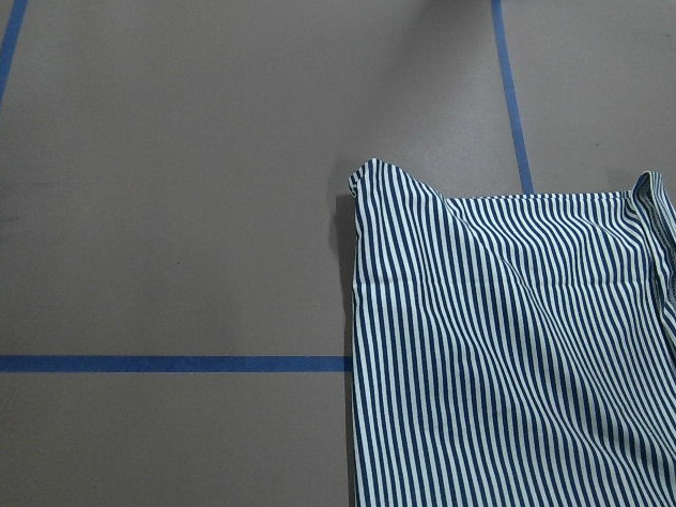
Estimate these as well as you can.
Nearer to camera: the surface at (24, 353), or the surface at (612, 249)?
the surface at (24, 353)
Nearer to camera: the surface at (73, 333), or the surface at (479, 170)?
the surface at (73, 333)
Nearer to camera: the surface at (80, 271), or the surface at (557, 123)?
the surface at (80, 271)
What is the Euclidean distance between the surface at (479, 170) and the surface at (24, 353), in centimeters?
34.1 cm
